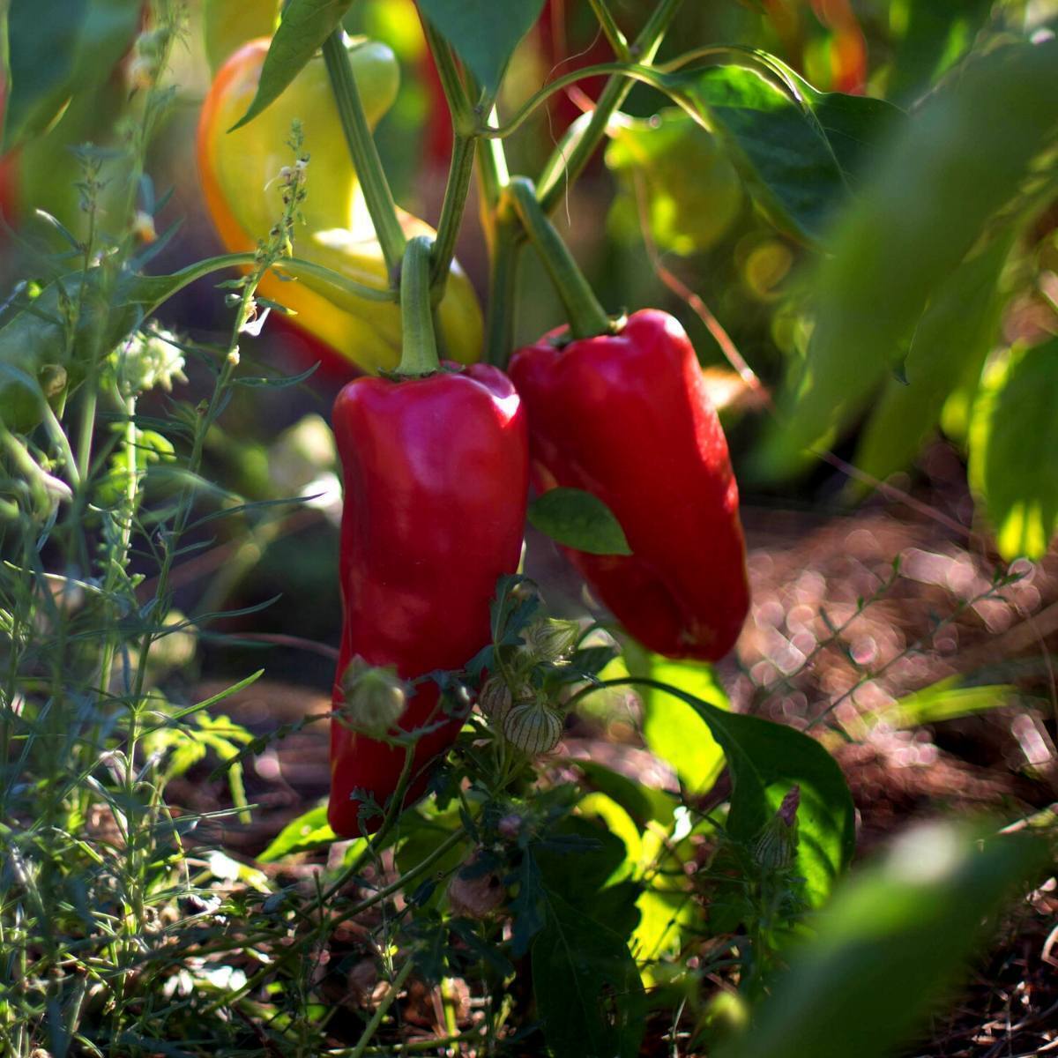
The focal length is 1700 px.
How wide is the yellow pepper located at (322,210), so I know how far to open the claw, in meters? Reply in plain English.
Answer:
Approximately 0.076 metres.
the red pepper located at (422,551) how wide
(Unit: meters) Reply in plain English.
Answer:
Close to 0.051 metres.
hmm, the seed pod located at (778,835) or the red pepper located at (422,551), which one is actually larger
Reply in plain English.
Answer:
bigger is the red pepper
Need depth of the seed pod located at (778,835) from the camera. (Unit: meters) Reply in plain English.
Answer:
I'd estimate 0.445 metres.
